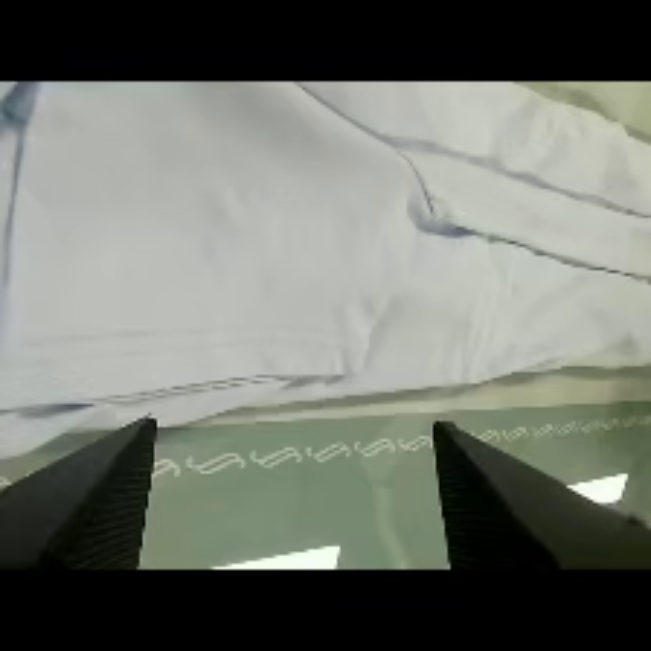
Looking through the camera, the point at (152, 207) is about 27.2 centimetres away.
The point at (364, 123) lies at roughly 32.8 centimetres from the camera.
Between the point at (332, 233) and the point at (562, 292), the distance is 21.4 centimetres.
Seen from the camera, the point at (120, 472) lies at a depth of 10.4 centimetres.
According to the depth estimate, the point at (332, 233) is 33.3 centimetres from the camera.
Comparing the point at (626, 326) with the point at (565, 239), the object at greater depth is the point at (626, 326).
